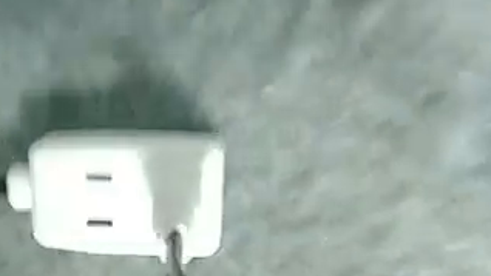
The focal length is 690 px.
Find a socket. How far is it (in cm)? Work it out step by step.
Location: (121, 198)
Edge pixels: (6, 190), (222, 197)
Apparent size = sqrt((222 - 6)^2 + (197 - 190)^2) = 216 px
True size ≈ 5.6 cm
Depth = focal length * true size / apparent size = 690 * 5.6 / 216 = 17.9 cm
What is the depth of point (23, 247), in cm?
19.9
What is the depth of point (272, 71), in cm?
18.3
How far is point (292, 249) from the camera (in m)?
0.198
